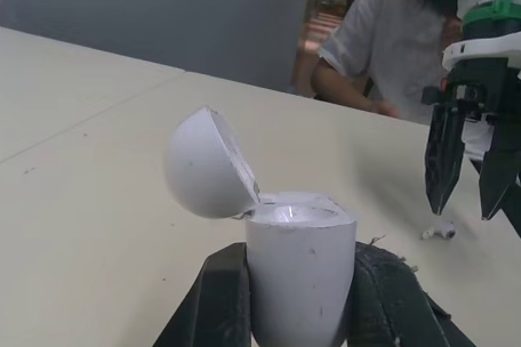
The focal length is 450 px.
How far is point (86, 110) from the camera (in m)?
0.451
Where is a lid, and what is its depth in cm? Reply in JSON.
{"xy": [210, 180], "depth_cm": 8.1}
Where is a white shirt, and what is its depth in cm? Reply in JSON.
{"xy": [386, 40], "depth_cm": 94.2}
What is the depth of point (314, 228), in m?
0.073
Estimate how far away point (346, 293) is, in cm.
7.9
